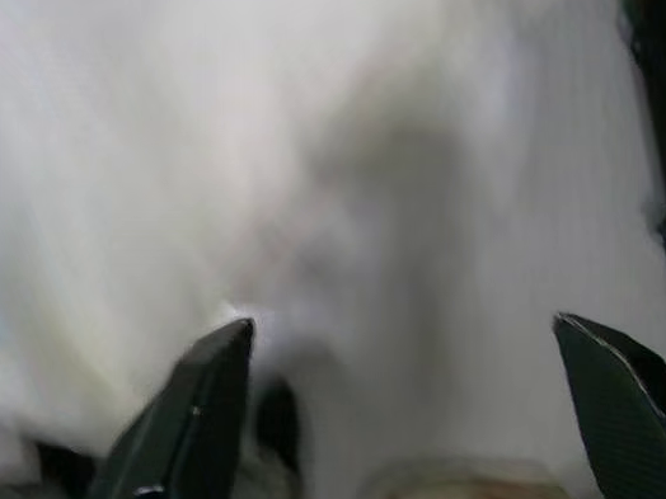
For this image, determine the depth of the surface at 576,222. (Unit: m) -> 0.81 metres
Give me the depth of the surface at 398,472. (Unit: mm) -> 808 millimetres
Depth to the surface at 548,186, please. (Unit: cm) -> 78 centimetres
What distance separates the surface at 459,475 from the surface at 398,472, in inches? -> 4 inches
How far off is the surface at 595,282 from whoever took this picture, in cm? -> 80 centimetres
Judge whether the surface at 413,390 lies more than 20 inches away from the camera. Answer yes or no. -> yes
